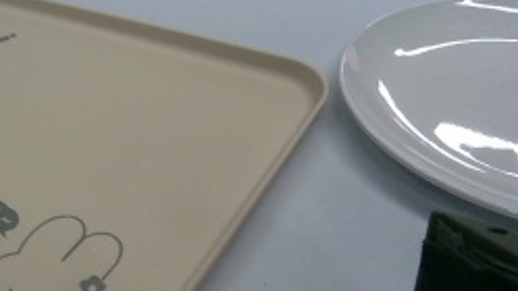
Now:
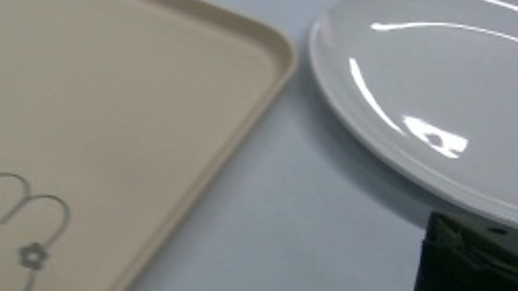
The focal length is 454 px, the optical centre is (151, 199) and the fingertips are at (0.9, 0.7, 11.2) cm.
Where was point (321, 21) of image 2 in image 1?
[348, 52]
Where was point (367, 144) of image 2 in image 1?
[403, 162]
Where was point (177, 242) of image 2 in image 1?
[224, 267]
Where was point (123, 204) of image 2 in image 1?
[171, 236]
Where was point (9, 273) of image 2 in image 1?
out of view
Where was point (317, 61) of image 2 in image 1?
[347, 89]
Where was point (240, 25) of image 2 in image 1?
[271, 64]
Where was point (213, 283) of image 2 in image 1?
out of view
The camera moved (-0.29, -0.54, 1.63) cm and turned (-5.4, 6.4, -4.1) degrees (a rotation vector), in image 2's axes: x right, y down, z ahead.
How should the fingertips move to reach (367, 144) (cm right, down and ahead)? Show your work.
In image 1: (403, 162)
Lens distortion: small
Without the rotation = (403, 162) rotated by (5.4, -6.4, 4.1) degrees = (346, 137)
Disparity in x = 346 - 367 = -21 px
Pixels from centre = 346 - 151 = 195 px
Depth = (focal length * move right - pixels from centre * move ahead) / disparity = (454 * (-0.29) - 195 * 1.63) / (-21) = (-131.66 - 317.85) / (-21) = -449.51 / (-21) = 21.4 cm
Right of the camera = (x - centre x) * depth / focal length = (367 - 151) * 21.4 / 454 = 10.2 cm
Down from the camera = (y - centre y) * depth / focal length = (144 - 199) * 21.4 / 454 = -2.6 cm
From the fingertips = (right, down, depth) - fingertips = (10.2, -2.6, 21.4) - (0.9, 0.7, 11.2) = (9.3, -3.3, 10.2) cm
Is that point where the fingertips would close? no
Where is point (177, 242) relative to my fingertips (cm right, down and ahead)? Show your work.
In image 1: (224, 267)
Lens distortion: small
Without the rotation = (224, 267) rotated by (5.4, -6.4, 4.1) degrees = (169, 226)
Disparity in y = 226 - 242 = -16 px
Pixels from centre = 226 - 199 = 27 px
Depth = (focal length * move down - pixels from centre * move ahead) / disparity = (454 * (-0.54) - 27 * 1.63) / (-16) = (-245.16 - 44.01) / (-16) = -289.17 / (-16) = 18.1 cm
Right of the camera = (x - centre x) * depth / focal length = (177 - 151) * 18.1 / 454 = 1.0 cm
Down from the camera = (y - centre y) * depth / focal length = (242 - 199) * 18.1 / 454 = 1.7 cm
From the fingertips = (right, down, depth) - fingertips = (1.0, 1.7, 18.1) - (0.9, 0.7, 11.2) = (0.1, 1.0, 6.9) cm
Is that point where the fingertips would close? no
